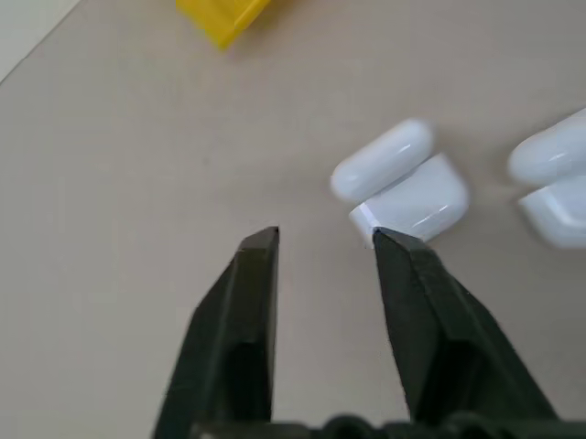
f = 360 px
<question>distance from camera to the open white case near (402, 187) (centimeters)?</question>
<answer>15.3</answer>
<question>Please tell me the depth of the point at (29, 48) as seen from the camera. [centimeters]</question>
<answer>25.1</answer>
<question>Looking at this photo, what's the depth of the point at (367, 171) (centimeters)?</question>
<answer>15.3</answer>
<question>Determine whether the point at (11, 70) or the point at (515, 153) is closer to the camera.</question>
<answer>point at (515, 153)</answer>
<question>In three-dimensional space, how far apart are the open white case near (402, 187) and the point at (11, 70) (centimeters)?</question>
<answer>28.7</answer>
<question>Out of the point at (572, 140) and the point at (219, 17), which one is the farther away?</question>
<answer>point at (219, 17)</answer>
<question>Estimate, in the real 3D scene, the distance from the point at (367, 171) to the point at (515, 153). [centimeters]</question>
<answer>5.8</answer>
